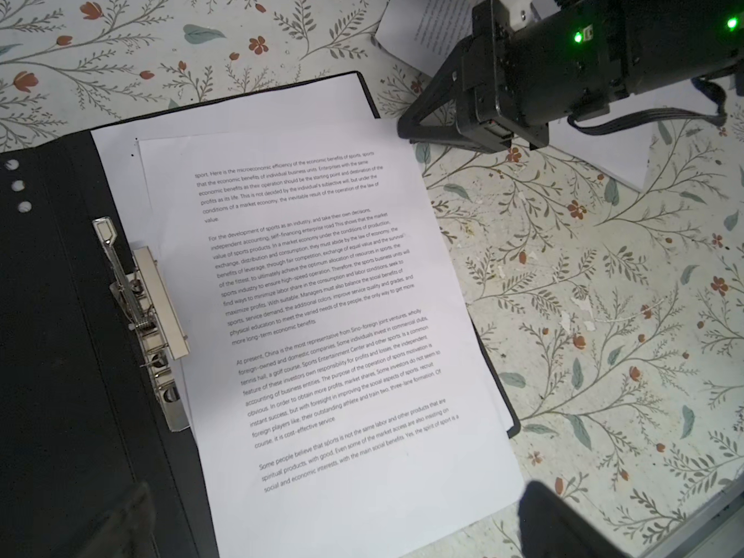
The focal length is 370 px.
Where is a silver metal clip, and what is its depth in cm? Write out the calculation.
Position in the image: (140, 292)
Edges: (128, 328), (174, 310)
Apparent span = √((174 - 128)² + (328 - 310)²) = 49 px
Actual span ≈ 3.3 cm
Depth = focal length · actual span / apparent span = 370 · 3.3 / 49 = 24.9 cm
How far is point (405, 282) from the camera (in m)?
0.289
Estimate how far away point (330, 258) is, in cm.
27.9
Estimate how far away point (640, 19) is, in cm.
19.1
